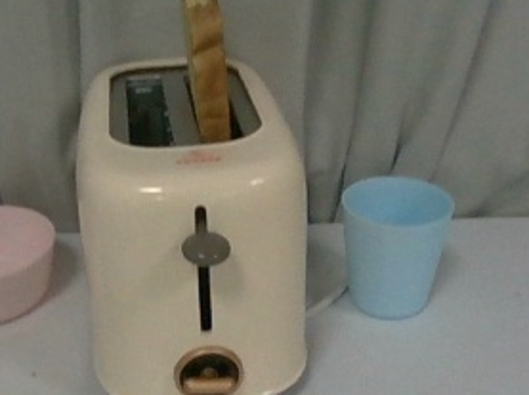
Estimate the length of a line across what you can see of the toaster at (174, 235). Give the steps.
Actual span: about 12.4 cm
Edge pixels: (83, 243), (306, 225)
Apparent span = sqrt((306 - 83)^2 + (243 - 225)^2) = 224 px
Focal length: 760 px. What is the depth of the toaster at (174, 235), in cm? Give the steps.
Depth = focal length * actual span / apparent span = 760 * 12.4 / 224 = 42.1 cm
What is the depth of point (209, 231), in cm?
39.6
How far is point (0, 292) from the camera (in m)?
0.537
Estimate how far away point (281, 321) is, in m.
0.439
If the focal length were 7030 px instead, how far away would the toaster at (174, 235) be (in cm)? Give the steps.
Depth = focal length * actual span / apparent span = 7030 * 12.4 / 224 = 389.2 cm
